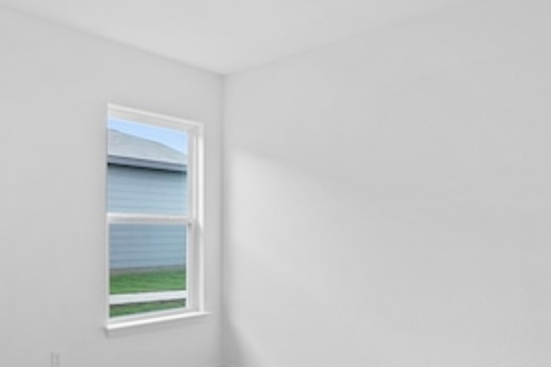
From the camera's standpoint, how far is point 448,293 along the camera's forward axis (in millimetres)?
3257

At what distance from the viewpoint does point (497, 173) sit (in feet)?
10.4

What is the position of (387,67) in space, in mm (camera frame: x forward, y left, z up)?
(3617, -670, 713)

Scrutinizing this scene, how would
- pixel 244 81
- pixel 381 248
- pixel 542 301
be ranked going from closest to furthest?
pixel 542 301 → pixel 381 248 → pixel 244 81

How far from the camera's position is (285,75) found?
4.13 metres

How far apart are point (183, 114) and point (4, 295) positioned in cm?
194

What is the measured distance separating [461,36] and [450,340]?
1747 millimetres

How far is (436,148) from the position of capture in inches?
133

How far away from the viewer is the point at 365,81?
3709 millimetres

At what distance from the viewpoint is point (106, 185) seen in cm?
353

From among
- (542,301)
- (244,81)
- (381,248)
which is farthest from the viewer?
(244,81)

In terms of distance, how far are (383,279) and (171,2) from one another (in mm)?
2130

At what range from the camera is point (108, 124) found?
366cm

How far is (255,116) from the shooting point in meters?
4.26

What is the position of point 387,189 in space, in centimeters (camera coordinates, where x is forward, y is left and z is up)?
(355, -68, -6)

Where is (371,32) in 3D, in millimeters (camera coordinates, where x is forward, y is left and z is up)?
(3706, -584, 958)

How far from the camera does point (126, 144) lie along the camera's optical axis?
3.83 meters

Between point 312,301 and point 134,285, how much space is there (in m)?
1.32

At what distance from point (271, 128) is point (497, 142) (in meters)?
1.59

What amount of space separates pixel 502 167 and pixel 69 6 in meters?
2.61

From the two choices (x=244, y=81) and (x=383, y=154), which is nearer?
(x=383, y=154)

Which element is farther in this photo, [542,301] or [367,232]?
[367,232]
